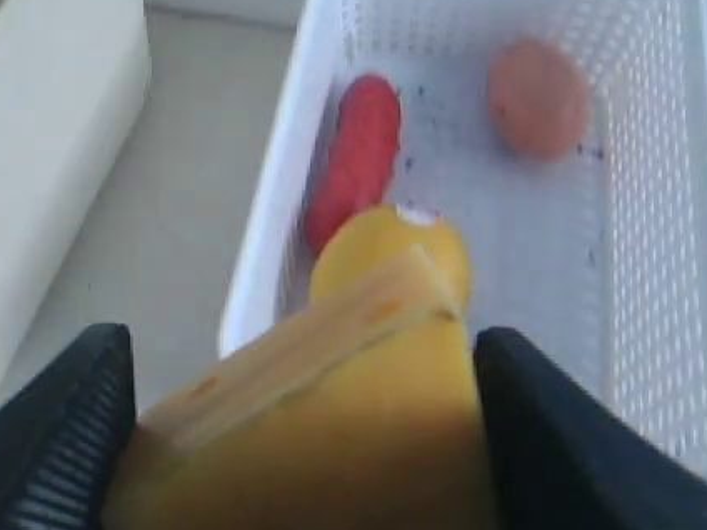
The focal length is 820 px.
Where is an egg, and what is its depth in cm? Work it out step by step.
Position in the image: (536, 97)
Edges: (495, 58), (579, 142)
Apparent size = sqrt((579 - 495)^2 + (142 - 58)^2) = 119 px
Physical size ≈ 5.4 cm
Distance = focal length * physical size / apparent size = 820 * 5.4 / 119 = 37.2 cm
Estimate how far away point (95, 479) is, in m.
0.096
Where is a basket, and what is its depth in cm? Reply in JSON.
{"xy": [502, 192], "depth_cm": 36.4}
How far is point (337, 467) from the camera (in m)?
0.080
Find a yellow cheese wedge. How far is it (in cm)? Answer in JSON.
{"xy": [327, 465], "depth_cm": 8.6}
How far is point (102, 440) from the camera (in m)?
0.100
